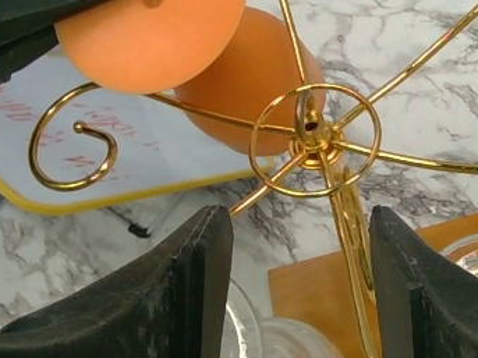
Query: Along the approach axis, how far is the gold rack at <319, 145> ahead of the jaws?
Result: 0.066 m
